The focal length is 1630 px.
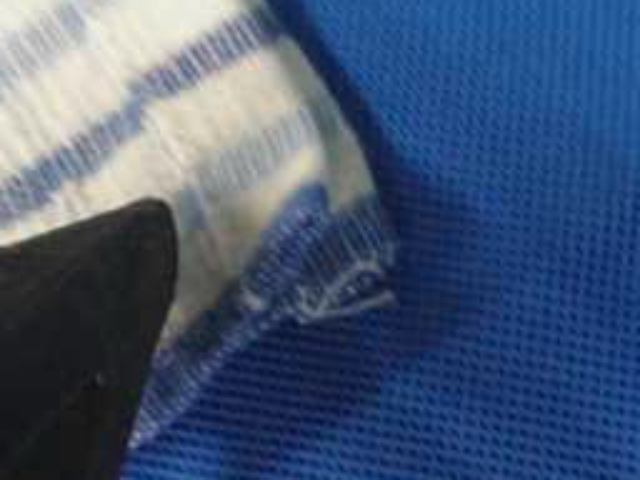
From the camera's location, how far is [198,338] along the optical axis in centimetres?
17.0

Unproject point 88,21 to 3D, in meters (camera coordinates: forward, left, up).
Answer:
(0.181, 0.025, 0.024)

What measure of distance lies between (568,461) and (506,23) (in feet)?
0.158

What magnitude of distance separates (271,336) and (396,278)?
0.048 ft

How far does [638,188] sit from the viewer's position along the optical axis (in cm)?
17.1

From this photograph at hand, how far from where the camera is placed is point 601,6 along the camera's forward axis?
6.97 inches

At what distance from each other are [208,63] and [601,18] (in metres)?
0.043

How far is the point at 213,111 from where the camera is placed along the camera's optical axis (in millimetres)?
177

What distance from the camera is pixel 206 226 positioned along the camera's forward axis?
0.173 meters

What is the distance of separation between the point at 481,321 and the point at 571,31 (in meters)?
0.034

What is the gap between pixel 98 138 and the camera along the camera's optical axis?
0.583 ft

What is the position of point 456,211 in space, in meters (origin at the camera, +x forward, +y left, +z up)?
(0.173, -0.015, 0.003)

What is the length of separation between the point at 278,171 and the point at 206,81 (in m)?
0.013

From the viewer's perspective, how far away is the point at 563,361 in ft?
0.553

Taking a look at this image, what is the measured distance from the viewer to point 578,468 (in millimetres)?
166

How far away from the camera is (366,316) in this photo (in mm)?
172

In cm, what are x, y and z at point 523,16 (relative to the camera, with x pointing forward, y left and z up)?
(17.7, -2.2, 2.5)

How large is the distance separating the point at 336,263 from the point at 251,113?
1.9 centimetres
